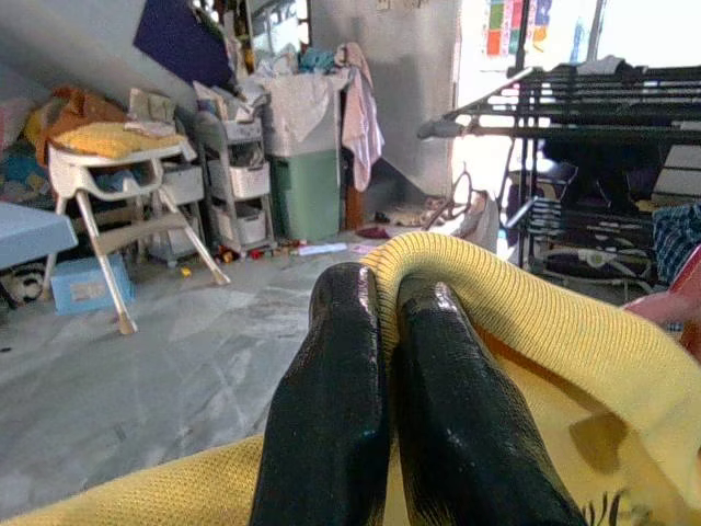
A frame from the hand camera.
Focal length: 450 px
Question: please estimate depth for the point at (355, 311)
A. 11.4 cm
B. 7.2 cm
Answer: B. 7.2 cm

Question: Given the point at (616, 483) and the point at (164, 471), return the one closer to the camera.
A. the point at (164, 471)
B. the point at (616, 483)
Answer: A. the point at (164, 471)

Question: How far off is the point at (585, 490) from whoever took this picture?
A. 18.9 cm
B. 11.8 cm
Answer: B. 11.8 cm

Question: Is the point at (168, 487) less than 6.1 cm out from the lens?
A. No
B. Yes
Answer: A. No

